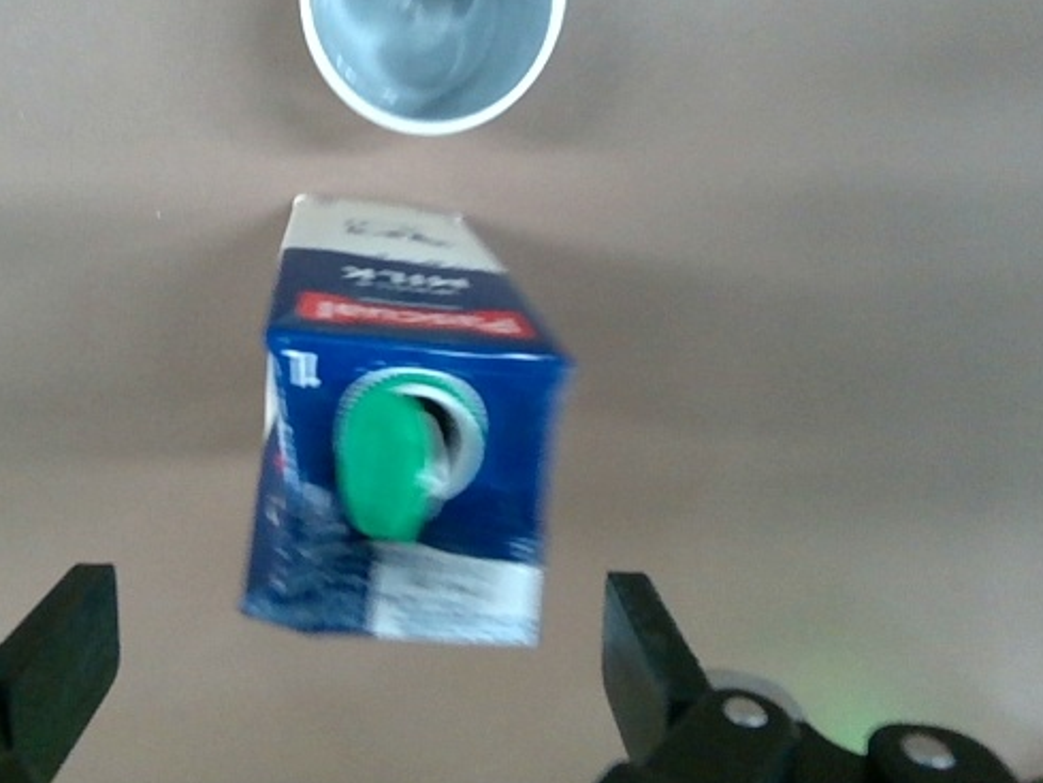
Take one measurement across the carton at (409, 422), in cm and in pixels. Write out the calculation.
Physical size ~ 6.4 cm
Opposite edges: (268, 410), (553, 436)
Size in the image = sqrt((553 - 268)**2 + (436 - 410)**2) = 286 px
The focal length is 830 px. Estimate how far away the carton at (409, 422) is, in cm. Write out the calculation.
Distance = focal length * physical size / size in the image = 830 * 6.4 / 286 = 18.6 cm
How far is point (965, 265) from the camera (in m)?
0.395
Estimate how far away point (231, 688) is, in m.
0.435
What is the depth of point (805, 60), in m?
0.361
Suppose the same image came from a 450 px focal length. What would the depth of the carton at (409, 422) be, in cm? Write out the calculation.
Distance = focal length * physical size / size in the image = 450 * 6.4 / 286 = 10.1 cm
